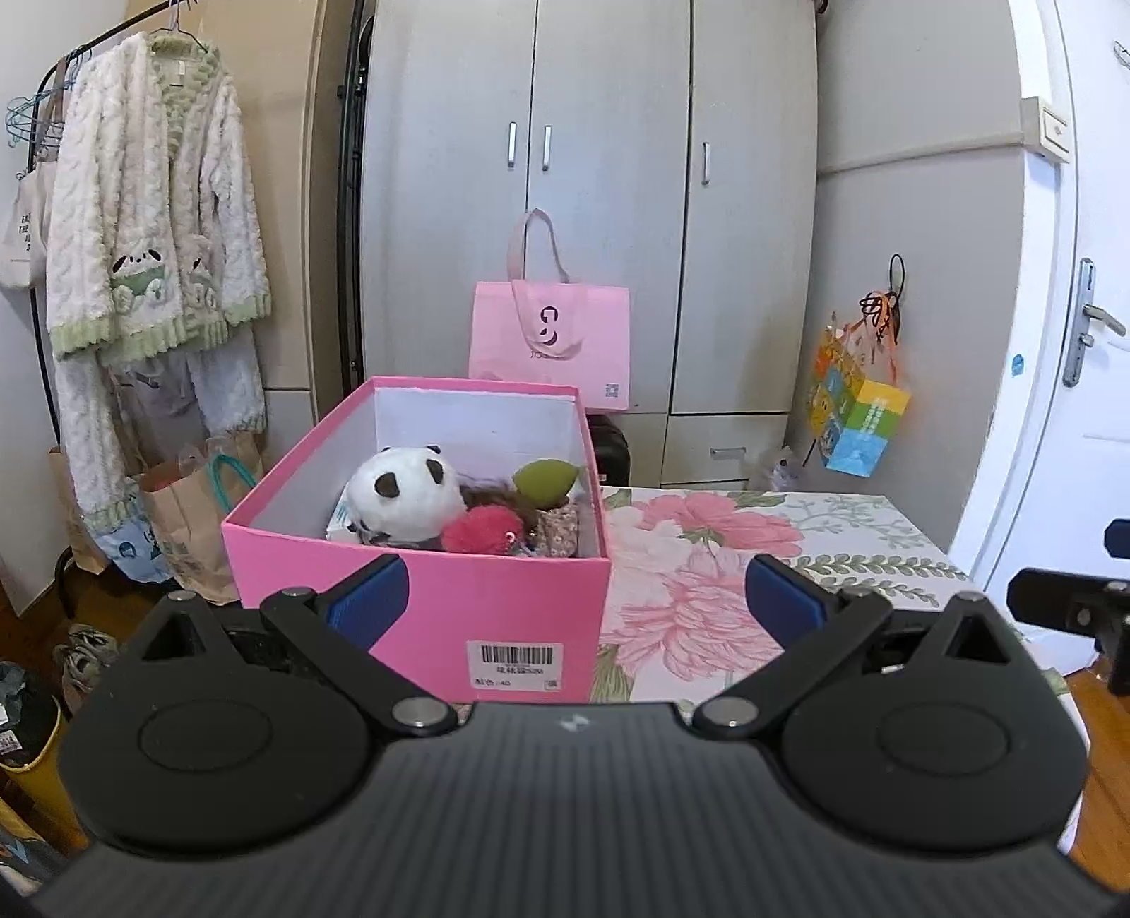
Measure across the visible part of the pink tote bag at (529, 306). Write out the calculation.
Real span ~ 30.9 cm
Endpoints: (474, 303), (629, 314)
Span in pixels = sqrt((629 - 474)**2 + (314 - 303)**2) = 155 px
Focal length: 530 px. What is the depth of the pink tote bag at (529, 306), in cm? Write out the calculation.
Depth = focal length * real span / span in pixels = 530 * 30.9 / 155 = 105.7 cm
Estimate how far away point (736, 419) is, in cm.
127.8
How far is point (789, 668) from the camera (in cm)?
6.6
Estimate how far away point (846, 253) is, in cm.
103.9
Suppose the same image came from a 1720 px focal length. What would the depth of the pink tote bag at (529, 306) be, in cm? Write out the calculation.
Depth = focal length * real span / span in pixels = 1720 * 30.9 / 155 = 342.9 cm
